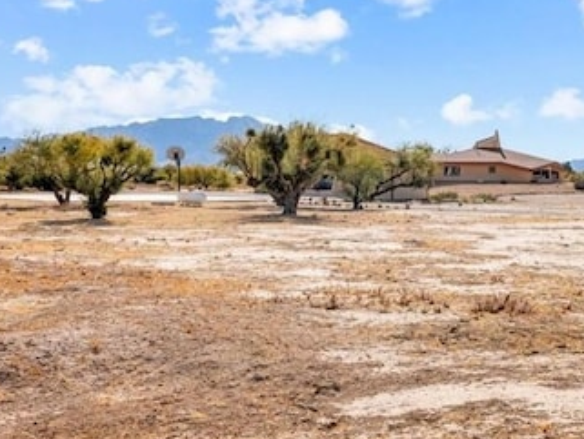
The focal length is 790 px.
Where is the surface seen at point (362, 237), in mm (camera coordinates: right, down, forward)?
(2321, 589, 25668)

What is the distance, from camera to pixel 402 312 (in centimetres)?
1209

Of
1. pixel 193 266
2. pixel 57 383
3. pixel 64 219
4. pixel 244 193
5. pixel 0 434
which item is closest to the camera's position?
pixel 0 434

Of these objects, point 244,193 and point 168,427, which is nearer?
point 168,427

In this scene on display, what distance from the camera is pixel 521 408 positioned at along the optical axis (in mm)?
7239

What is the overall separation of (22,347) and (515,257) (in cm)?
1341

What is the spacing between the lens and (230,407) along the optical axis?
7.49 m

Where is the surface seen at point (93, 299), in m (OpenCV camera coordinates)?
(-3.13, 1.26, 13.19)

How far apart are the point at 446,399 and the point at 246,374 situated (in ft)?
7.27

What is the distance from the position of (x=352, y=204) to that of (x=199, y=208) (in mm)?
10469

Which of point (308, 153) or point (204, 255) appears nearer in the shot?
point (204, 255)

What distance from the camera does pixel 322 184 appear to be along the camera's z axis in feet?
234

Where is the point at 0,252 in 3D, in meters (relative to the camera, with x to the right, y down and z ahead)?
(-7.10, 0.78, 20.56)

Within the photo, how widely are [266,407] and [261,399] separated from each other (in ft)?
0.77

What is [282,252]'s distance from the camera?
20921mm

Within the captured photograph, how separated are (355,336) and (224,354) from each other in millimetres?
1889

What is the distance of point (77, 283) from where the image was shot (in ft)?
49.8

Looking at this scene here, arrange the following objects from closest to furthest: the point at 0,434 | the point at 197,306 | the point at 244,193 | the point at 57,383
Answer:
the point at 0,434 → the point at 57,383 → the point at 197,306 → the point at 244,193

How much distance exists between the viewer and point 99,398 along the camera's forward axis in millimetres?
7930

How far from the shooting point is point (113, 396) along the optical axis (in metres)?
7.98

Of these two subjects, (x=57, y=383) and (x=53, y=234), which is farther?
(x=53, y=234)

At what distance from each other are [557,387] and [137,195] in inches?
2147

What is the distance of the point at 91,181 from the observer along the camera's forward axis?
3357cm
